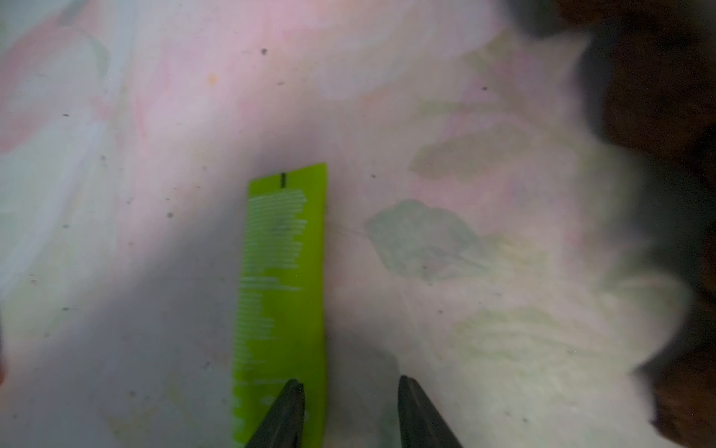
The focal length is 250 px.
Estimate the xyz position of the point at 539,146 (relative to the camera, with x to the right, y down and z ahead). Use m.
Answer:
(0.071, -0.031, 0.095)

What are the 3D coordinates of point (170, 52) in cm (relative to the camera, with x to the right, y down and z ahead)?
(-10.2, -9.5, 14.1)

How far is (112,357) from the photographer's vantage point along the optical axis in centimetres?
13.8

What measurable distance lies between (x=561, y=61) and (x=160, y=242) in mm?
200

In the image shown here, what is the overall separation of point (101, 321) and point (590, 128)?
0.815ft

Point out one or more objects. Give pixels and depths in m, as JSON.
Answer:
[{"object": "table", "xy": [464, 116], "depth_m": 0.103}, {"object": "green tube", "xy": [283, 279], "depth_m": 0.098}]

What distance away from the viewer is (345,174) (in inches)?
4.52

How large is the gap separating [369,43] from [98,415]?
0.231m

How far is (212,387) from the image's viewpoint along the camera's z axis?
0.411ft

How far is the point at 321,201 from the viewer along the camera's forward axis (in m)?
0.105

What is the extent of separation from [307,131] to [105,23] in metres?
0.151

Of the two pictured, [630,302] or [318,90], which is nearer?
[630,302]

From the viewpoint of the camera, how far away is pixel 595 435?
86mm

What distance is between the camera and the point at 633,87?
83mm

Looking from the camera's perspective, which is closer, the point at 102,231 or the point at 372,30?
the point at 372,30

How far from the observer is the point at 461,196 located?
10.1 cm

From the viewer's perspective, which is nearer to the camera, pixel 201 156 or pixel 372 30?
pixel 372 30

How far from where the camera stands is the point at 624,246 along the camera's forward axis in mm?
87
